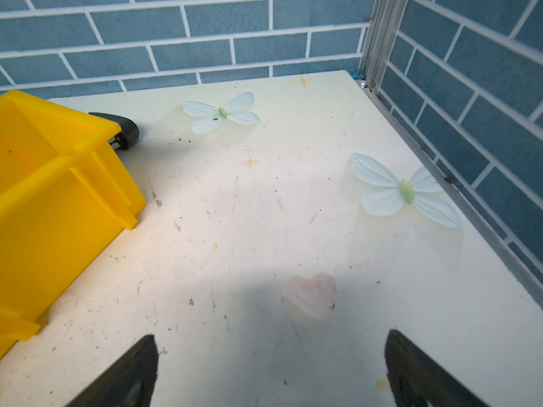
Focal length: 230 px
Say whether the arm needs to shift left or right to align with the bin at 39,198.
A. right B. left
B

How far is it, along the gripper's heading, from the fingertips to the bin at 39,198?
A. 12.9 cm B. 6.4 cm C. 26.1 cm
B

